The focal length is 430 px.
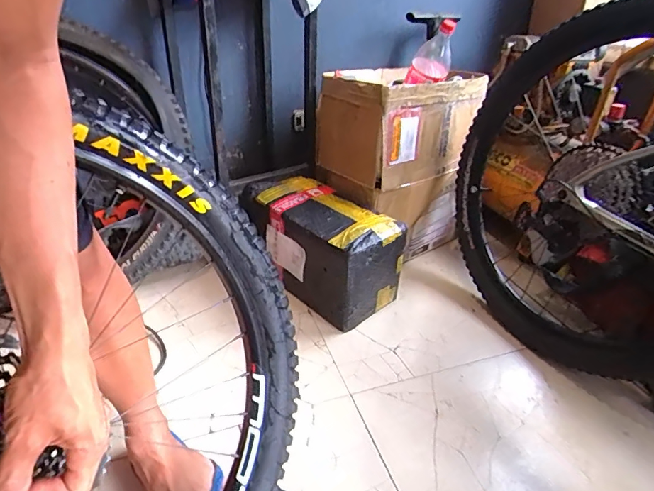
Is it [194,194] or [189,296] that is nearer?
[194,194]

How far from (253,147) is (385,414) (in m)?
0.871

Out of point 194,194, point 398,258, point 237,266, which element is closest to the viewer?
point 194,194

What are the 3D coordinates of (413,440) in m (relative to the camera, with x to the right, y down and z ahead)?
(0.154, 0.348, 0.764)

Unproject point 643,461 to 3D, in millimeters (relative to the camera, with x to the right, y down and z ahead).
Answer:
(559, 381, 755)

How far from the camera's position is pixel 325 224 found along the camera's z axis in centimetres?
97.6

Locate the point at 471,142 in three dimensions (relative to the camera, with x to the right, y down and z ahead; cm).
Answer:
(37.4, -26.5, 110.8)

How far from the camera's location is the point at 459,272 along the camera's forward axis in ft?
3.832

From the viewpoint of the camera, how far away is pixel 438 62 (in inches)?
40.43

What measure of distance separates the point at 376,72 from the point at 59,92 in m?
1.100

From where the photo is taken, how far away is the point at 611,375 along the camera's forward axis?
2.773 feet

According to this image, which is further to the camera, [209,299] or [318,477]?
[209,299]

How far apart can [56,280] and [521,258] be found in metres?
1.206

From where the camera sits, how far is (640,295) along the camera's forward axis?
91.5 centimetres

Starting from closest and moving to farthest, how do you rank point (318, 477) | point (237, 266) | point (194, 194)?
point (194, 194) → point (237, 266) → point (318, 477)

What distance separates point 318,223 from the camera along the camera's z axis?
97.7 cm

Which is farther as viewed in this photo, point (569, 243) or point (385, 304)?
point (385, 304)

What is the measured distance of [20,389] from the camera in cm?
32.0

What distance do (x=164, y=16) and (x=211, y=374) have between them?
2.758 feet

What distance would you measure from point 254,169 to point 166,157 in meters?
0.888

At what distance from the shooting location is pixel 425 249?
1281mm

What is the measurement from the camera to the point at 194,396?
84.5 centimetres

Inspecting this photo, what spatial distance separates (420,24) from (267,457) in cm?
120.7
